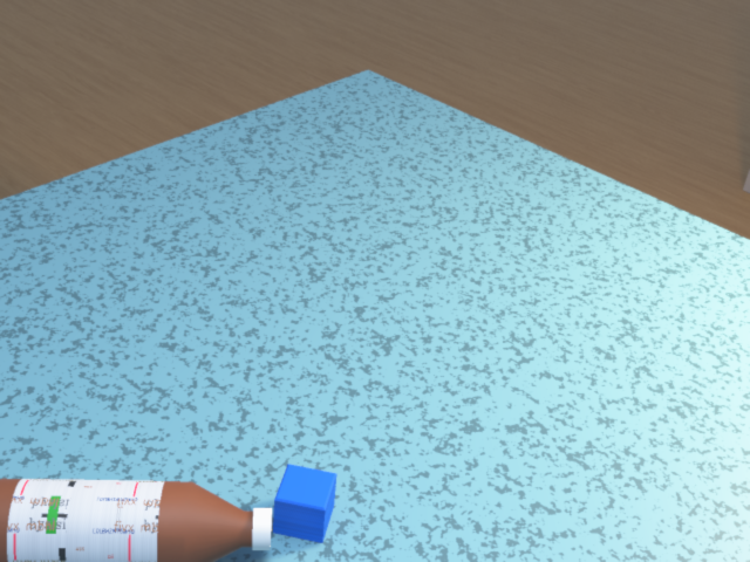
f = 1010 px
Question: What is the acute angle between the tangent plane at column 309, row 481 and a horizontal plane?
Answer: Around 0°

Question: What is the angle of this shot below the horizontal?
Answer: Around 35°

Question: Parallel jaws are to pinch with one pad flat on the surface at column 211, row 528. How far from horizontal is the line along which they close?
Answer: Around 42°

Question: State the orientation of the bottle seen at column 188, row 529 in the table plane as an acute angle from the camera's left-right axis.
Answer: Around 3°

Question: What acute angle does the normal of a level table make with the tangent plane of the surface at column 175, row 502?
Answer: Around 80°

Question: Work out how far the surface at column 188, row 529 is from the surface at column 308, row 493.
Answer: Around 10 cm

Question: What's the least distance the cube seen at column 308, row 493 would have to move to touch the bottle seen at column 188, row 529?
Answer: Around 1 cm

